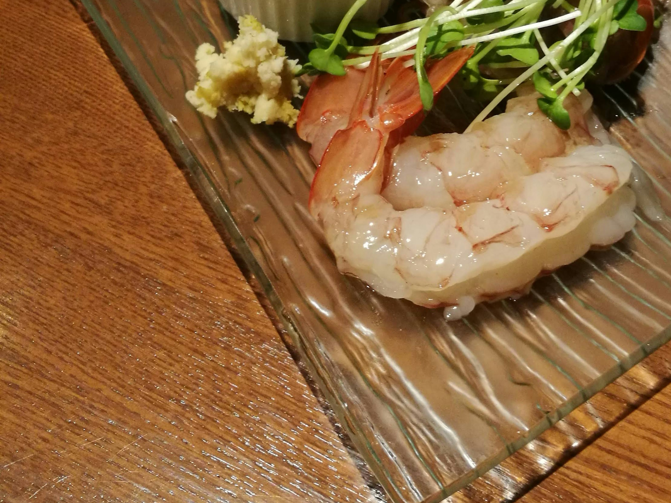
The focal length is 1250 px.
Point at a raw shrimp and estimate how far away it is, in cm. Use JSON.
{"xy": [459, 190], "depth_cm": 29.4}
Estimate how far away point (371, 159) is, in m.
0.291
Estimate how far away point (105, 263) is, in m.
0.290
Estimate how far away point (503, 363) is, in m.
0.277
